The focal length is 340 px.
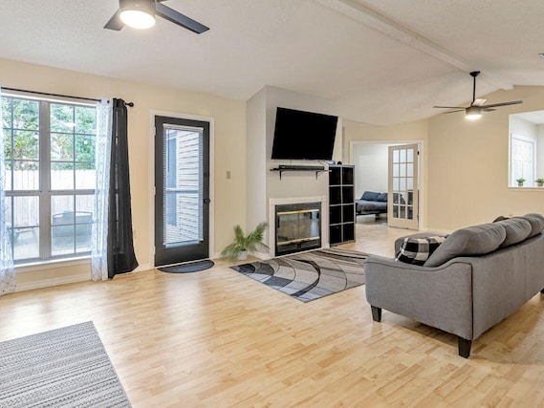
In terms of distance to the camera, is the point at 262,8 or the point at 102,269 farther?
the point at 102,269

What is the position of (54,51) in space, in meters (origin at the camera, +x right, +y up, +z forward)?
(-2.24, 1.58, 3.43)

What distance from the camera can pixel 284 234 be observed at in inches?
211

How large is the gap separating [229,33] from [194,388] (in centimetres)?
324

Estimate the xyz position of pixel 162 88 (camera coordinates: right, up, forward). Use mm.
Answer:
(-1478, 1552, 4492)

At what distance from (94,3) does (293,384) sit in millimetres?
3314

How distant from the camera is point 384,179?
11.2 metres

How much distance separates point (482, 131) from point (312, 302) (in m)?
5.77

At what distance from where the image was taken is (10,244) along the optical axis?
11.6 ft

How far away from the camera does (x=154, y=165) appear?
4.47 m

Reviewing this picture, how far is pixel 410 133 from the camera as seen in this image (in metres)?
7.91

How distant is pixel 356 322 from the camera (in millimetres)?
2904

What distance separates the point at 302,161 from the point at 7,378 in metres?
4.51

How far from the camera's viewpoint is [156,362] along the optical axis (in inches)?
88.6

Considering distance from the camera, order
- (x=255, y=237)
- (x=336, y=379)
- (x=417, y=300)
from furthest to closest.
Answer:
(x=255, y=237) > (x=417, y=300) > (x=336, y=379)

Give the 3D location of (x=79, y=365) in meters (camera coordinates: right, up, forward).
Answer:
(-1.28, -1.07, 2.21)

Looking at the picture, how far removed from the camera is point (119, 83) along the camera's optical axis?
4156 millimetres

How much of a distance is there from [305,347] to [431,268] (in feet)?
3.50

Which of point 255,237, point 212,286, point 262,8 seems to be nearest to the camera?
point 262,8

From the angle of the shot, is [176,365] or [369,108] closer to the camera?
[176,365]

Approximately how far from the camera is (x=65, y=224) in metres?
3.97

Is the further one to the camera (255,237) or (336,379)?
(255,237)

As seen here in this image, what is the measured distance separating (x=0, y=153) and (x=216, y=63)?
8.23 feet
